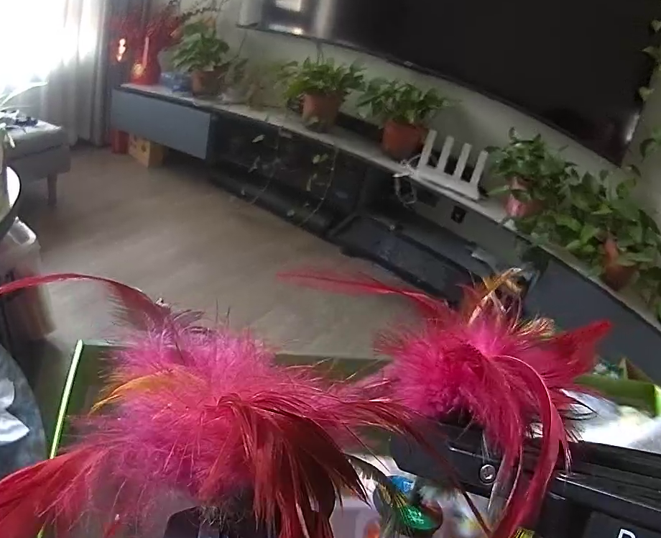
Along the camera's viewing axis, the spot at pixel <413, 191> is 157.8 cm out.
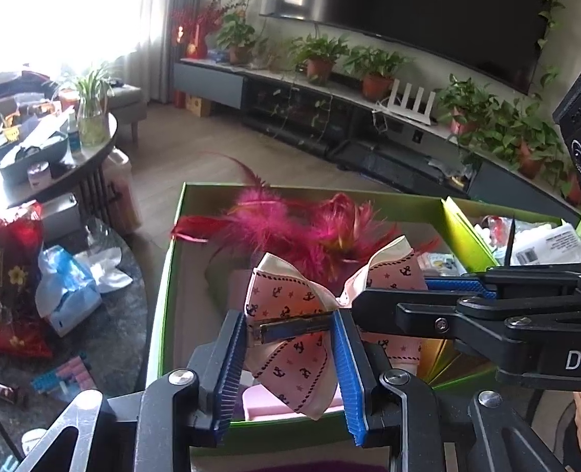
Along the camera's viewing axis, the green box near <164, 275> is 17.7 cm out.
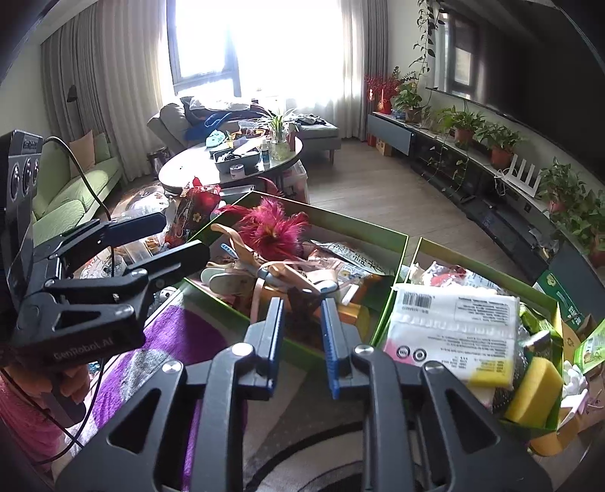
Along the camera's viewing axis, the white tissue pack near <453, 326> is 16.8 cm out.
